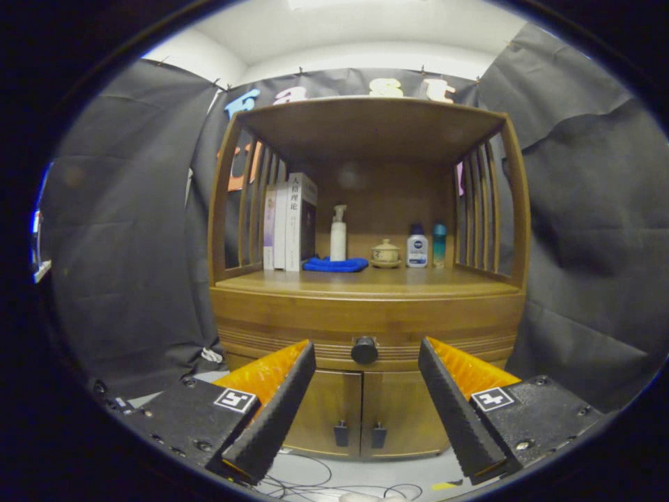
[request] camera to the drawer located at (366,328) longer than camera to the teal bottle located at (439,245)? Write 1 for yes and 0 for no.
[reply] 0
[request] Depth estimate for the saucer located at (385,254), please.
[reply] 57.6 centimeters from the camera.
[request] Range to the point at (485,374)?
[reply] Looks like 7.3 centimeters.
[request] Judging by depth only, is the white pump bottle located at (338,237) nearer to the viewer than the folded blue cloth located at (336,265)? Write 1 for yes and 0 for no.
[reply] 0
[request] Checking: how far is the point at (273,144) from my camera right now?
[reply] The point at (273,144) sits about 52.0 centimeters away.
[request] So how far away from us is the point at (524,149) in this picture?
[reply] The depth is 61.6 centimeters.
